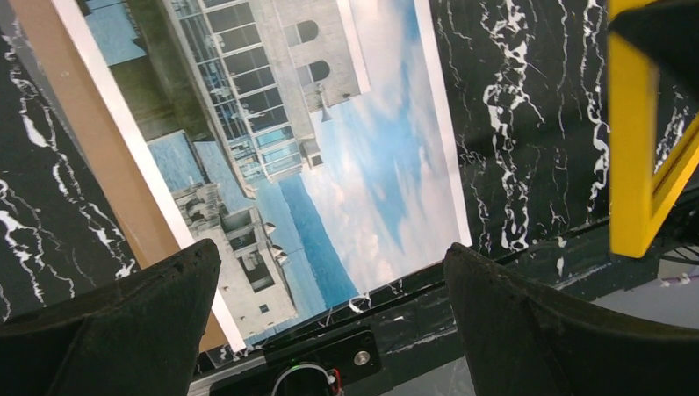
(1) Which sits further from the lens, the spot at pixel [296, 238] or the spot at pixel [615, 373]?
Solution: the spot at pixel [296, 238]
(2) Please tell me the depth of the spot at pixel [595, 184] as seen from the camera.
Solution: 0.499m
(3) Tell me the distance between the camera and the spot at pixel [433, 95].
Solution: 0.386m
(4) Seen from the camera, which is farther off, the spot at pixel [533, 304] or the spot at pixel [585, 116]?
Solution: the spot at pixel [585, 116]
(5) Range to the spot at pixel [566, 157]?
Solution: 0.471m
